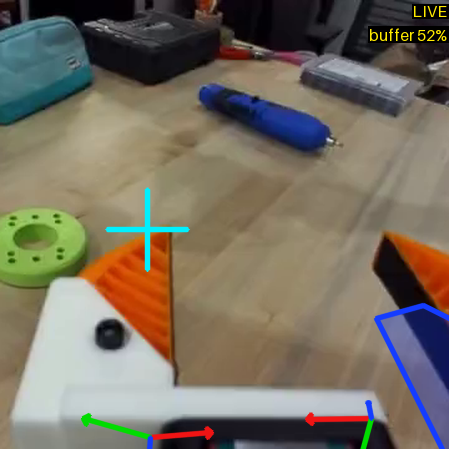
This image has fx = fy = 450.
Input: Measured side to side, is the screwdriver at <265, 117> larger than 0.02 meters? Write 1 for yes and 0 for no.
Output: 1
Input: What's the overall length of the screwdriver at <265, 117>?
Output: 0.215 meters
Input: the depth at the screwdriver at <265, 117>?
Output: 0.634 meters
